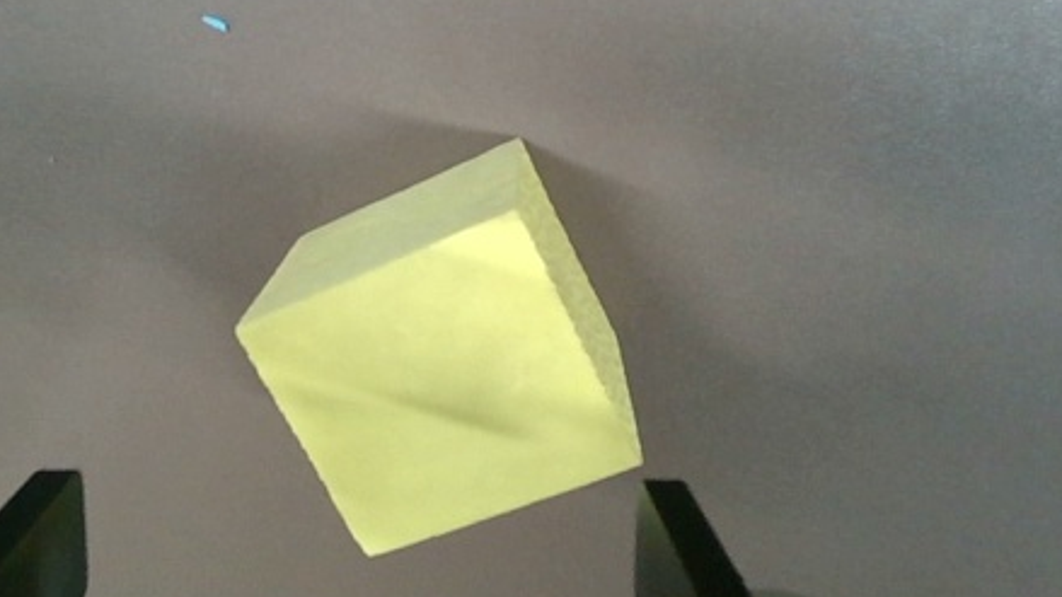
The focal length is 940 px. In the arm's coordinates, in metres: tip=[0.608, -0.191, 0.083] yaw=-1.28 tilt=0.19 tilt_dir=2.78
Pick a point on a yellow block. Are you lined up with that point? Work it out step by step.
Yellow block: pixel (443, 344)
Spot straight below the gripper: (388, 438)
Offset right in the picture: about 0.012 m
Offset up in the picture: about 0.022 m
Picture right, in the arm's axes = (cos(yaw), sin(yaw)) = (cos(-1.28), sin(-1.28)) = (0.287, -0.958)
Picture up, in the arm's axes = (-sin(yaw), cos(yaw)) = (0.958, 0.287)
Move = offset right * picture right + offset up * picture up = 0.012 * (0.287, -0.958) + 0.022 * (0.958, 0.287) = (0.025, -0.005) m
Goal = tip + move = (0.608, -0.191) + (0.025, -0.005) = (0.633, -0.196) m
Length of the move = sqrt(0.025^2 + (-0.005)^2) = 0.025 m
Lined up (within 0.02 m)? 0.025 >= 0.02, so no
